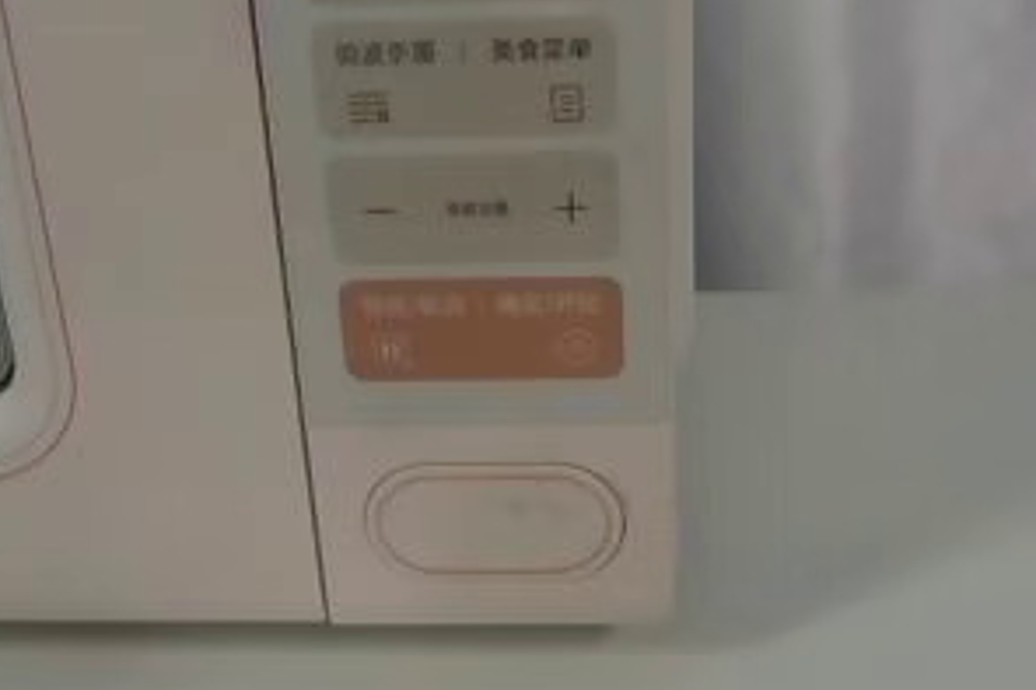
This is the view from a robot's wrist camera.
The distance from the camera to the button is 306mm.
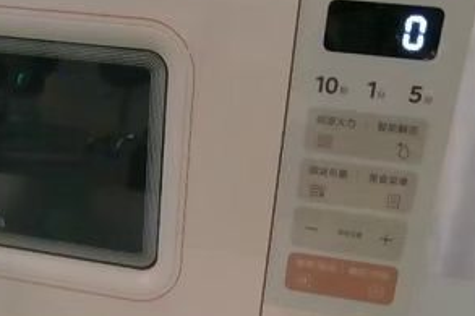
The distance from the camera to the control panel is 322mm.
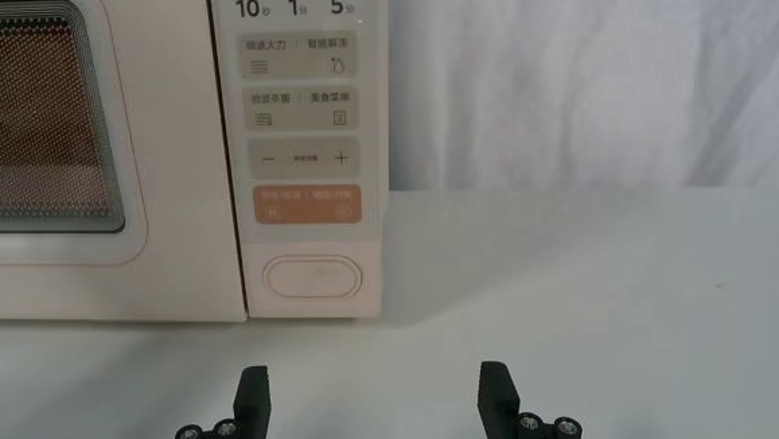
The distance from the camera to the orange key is 287mm.
